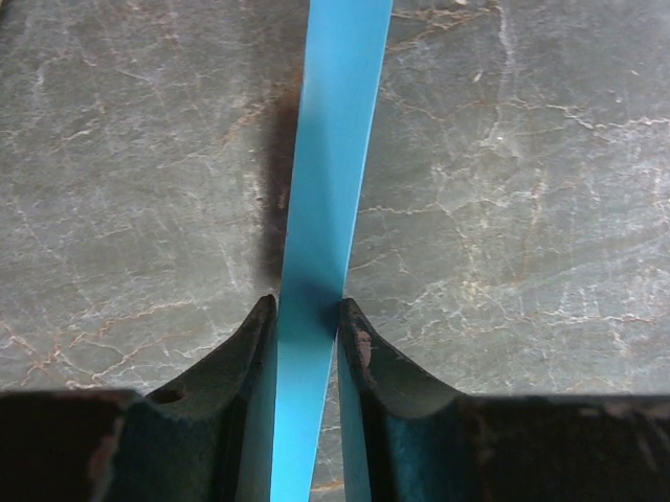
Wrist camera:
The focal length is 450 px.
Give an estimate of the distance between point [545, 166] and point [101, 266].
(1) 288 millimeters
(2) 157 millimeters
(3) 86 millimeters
2
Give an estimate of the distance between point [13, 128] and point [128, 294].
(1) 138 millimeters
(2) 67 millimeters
2
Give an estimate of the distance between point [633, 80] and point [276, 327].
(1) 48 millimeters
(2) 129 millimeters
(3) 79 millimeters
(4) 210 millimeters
2
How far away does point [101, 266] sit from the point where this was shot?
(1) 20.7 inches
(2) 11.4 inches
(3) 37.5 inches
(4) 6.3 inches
4
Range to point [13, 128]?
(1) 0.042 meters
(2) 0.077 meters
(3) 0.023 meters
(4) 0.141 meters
4
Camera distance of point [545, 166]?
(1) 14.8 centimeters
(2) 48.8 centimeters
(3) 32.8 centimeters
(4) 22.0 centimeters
1
